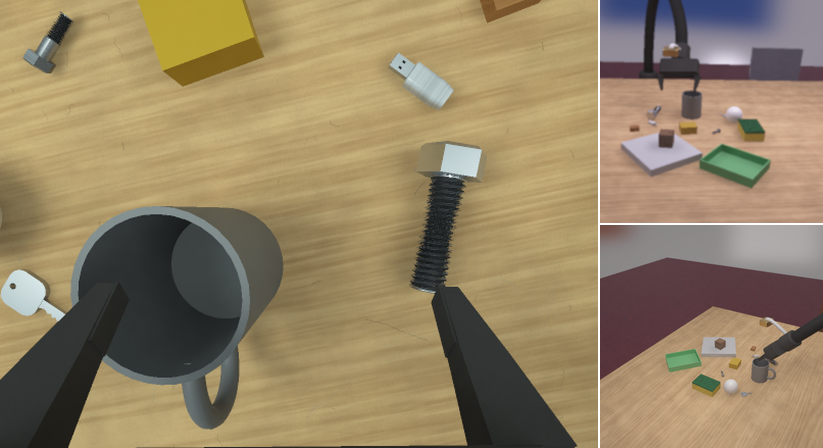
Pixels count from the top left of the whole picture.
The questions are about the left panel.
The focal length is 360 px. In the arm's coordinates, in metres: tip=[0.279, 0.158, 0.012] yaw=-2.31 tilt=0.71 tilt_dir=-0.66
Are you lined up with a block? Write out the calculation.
Block: pixel (200, 37)
Going straight down, the gripper lands at: (306, 257)
Gap right in the picture: about -0.053 m
Gap up in the picture: about 0.116 m
Picture right, in the arm's axes = (cos(yaw), sin(yaw)) = (cos(-2.31), sin(-2.31)) = (-0.674, -0.739)
Picture up, in the arm's axes = (-sin(yaw), cos(yaw)) = (0.739, -0.674)
Move = gap right * picture right + gap up * picture up = -0.053 * (-0.674, -0.739) + 0.116 * (0.739, -0.674) = (0.121, -0.039) m
Goal = tip + move = (0.279, 0.158) + (0.121, -0.039) = (0.400, 0.119) m
Length of the move = sqrt(0.121^2 + (-0.039)^2) = 0.127 m
Lined up (within 0.02 m)? 0.127 >= 0.02, so no
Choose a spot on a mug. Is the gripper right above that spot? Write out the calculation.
Mug: pixel (183, 295)
Going straight down, the gripper lands at: (306, 257)
Gap right in the picture: about -0.075 m
Gap up in the picture: about -0.025 m
Picture right, in the arm's axes = (cos(yaw), sin(yaw)) = (cos(-2.31), sin(-2.31)) = (-0.674, -0.739)
Picture up, in the arm's axes = (-sin(yaw), cos(yaw)) = (0.739, -0.674)
Move = gap right * picture right + gap up * picture up = -0.075 * (-0.674, -0.739) + (-0.025) * (0.739, -0.674) = (0.032, 0.072) m
Goal = tip + move = (0.279, 0.158) + (0.032, 0.072) = (0.311, 0.230) m
Length of the move = sqrt(0.032^2 + 0.072^2) = 0.079 m
Lined up (within 0.02 m)? 0.079 >= 0.02, so no
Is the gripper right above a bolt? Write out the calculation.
Bolt: pixel (445, 195)
Going straight down, the gripper lands at: (306, 257)
Gap right in the picture: about 0.075 m
Gap up in the picture: about 0.037 m
Picture right, in the arm's axes = (cos(yaw), sin(yaw)) = (cos(-2.31), sin(-2.31)) = (-0.674, -0.739)
Picture up, in the arm's axes = (-sin(yaw), cos(yaw)) = (0.739, -0.674)
Move = gap right * picture right + gap up * picture up = 0.075 * (-0.674, -0.739) + 0.037 * (0.739, -0.674) = (-0.023, -0.080) m
Goal = tip + move = (0.279, 0.158) + (-0.023, -0.080) = (0.256, 0.078) m
Length of the move = sqrt((-0.023)^2 + (-0.080)^2) = 0.083 m
Lined up (within 0.02 m)? 0.083 >= 0.02, so no
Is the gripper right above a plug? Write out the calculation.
Plug: pixel (422, 82)
Going straight down, the gripper lands at: (306, 257)
Gap right in the picture: about 0.063 m
Gap up in the picture: about 0.098 m
Picture right, in the arm's axes = (cos(yaw), sin(yaw)) = (cos(-2.31), sin(-2.31)) = (-0.674, -0.739)
Picture up, in the arm's axes = (-sin(yaw), cos(yaw)) = (0.739, -0.674)
Move = gap right * picture right + gap up * picture up = 0.063 * (-0.674, -0.739) + 0.098 * (0.739, -0.674) = (0.030, -0.113) m
Goal = tip + move = (0.279, 0.158) + (0.030, -0.113) = (0.309, 0.045) m
Length of the move = sqrt(0.030^2 + (-0.113)^2) = 0.117 m
Lined up (within 0.02 m)? 0.117 >= 0.02, so no
